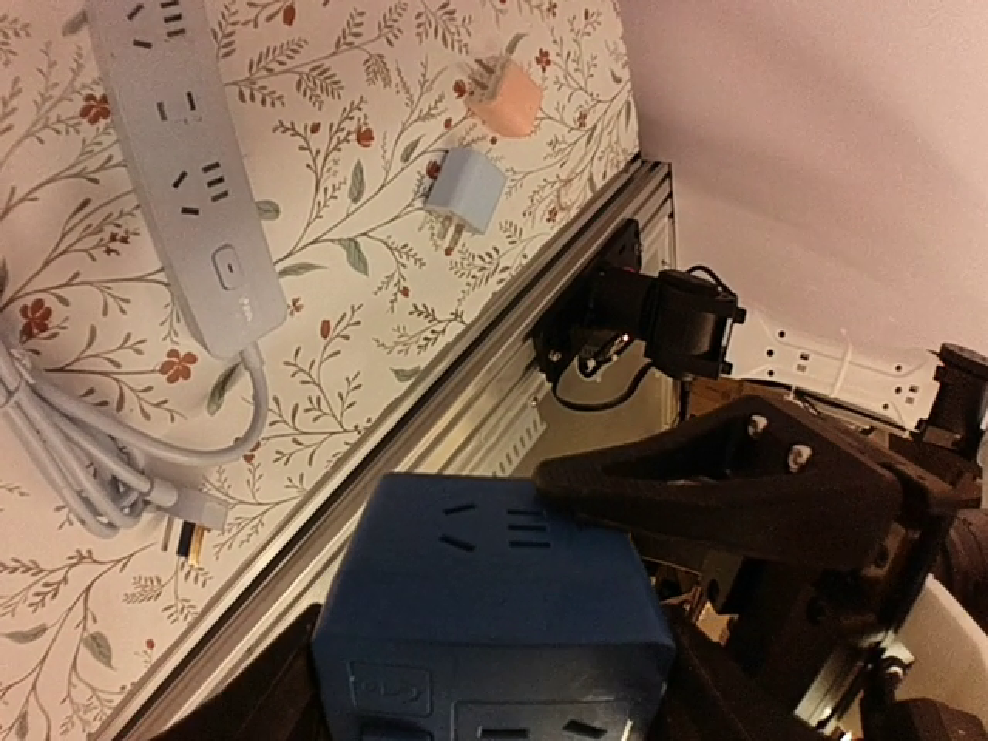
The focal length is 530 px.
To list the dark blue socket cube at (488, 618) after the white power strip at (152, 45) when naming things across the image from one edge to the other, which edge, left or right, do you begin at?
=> left
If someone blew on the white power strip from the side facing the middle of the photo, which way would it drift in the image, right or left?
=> left
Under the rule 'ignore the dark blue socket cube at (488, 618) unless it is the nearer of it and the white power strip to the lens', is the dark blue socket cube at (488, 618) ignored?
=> no
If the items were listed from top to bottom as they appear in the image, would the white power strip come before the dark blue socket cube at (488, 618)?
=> yes
